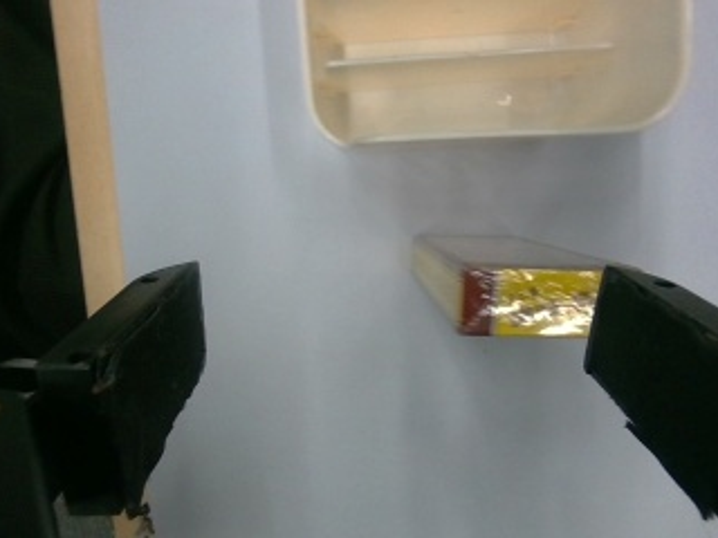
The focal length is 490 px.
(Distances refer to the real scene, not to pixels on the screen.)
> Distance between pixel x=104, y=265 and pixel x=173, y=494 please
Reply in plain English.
It comes to 14.6 centimetres.
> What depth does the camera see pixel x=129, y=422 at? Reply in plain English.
It's 6.8 centimetres away.
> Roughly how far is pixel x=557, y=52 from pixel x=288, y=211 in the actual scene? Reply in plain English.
Roughly 15.4 centimetres in a straight line.
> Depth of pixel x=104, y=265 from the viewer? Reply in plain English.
29.0 centimetres from the camera.
